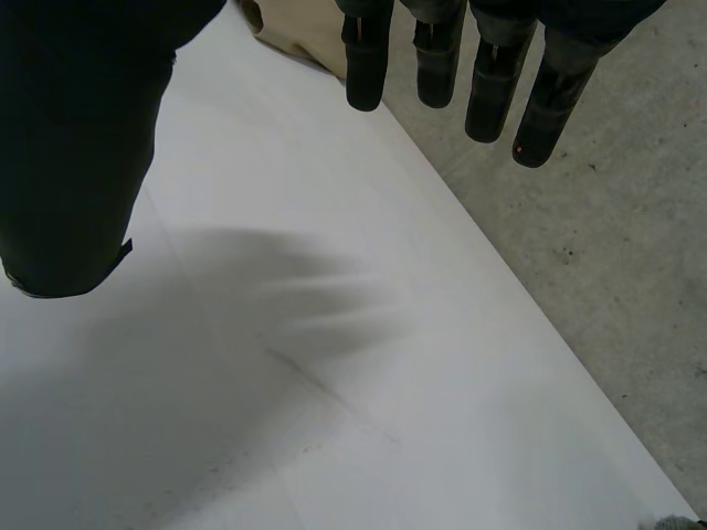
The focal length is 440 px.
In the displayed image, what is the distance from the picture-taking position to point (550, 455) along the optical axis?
0.315 meters

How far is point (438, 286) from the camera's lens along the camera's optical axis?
0.366 metres

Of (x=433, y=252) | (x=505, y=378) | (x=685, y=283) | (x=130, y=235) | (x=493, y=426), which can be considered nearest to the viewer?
(x=130, y=235)

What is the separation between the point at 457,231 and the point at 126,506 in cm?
47.9

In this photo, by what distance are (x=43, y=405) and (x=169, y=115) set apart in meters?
0.178

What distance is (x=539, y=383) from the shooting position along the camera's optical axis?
39.8cm

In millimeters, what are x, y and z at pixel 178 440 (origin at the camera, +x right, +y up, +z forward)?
(-53, -55, 134)

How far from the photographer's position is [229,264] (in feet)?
0.659

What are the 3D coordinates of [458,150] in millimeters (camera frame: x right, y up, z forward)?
(170, 172, 676)

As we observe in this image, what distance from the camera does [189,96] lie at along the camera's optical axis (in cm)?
27.2

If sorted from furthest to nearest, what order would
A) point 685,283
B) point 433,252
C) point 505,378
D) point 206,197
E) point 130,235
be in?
point 685,283, point 433,252, point 505,378, point 206,197, point 130,235

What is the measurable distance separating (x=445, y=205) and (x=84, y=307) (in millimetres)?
496

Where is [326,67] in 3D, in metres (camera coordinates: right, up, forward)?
(-0.030, 0.251, 0.561)

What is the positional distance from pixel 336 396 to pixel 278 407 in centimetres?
3.4

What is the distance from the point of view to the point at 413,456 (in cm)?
20.7

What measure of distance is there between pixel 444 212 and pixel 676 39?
34.7 cm

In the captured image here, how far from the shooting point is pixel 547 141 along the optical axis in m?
0.123

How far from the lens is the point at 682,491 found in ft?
1.714

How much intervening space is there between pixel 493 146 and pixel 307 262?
49.5 centimetres

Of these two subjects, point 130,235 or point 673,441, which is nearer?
point 130,235

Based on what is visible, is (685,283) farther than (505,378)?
Yes

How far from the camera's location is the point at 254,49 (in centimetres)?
41.8

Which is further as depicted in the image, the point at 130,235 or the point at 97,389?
the point at 130,235
